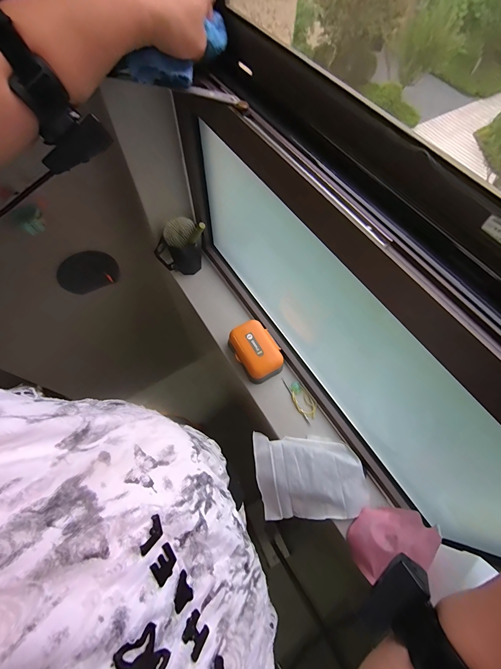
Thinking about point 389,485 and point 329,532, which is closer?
point 389,485

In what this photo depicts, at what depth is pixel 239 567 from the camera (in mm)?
251

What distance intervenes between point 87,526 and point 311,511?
447 mm

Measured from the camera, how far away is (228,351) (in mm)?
632

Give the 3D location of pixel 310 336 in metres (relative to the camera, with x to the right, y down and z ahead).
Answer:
(0.137, 0.005, 0.647)

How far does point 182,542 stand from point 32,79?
38.5cm

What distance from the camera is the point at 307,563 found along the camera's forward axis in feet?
3.747

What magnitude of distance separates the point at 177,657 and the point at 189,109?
624mm

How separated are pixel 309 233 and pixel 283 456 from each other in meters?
0.462

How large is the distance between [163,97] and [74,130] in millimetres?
231

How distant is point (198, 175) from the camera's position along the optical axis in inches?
21.61

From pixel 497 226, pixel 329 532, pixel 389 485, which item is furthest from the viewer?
pixel 329 532

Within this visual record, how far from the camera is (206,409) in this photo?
1.510m

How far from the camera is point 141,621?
162 mm

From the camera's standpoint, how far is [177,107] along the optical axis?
446 millimetres

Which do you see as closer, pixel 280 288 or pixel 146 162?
pixel 146 162

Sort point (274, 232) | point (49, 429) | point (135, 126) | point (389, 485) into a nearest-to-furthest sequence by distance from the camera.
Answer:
point (49, 429)
point (135, 126)
point (389, 485)
point (274, 232)

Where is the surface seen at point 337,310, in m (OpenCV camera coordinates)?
(0.192, -0.052, 0.624)

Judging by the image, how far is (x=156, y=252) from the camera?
24.84 inches

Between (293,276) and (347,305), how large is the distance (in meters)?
0.138

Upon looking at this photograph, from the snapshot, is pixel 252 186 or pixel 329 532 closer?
pixel 252 186

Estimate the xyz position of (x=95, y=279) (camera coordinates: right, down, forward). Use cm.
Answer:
(-41.1, -14.6, 75.0)

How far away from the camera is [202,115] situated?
0.461m
